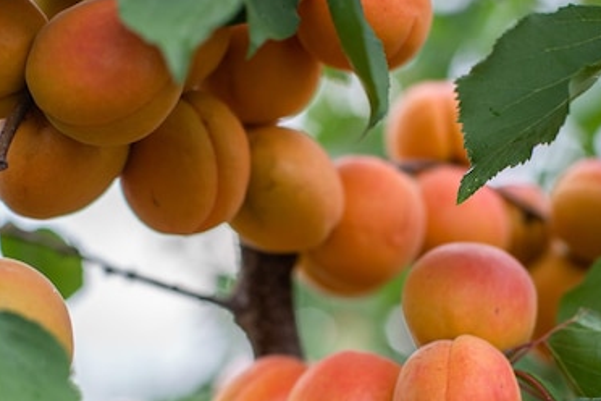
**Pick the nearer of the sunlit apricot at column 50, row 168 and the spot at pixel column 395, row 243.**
sunlit apricot at column 50, row 168

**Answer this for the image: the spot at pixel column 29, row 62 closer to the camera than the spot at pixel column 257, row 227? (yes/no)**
Yes

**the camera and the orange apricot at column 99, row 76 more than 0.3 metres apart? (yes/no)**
Yes

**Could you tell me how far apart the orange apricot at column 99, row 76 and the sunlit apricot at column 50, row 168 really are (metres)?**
0.068

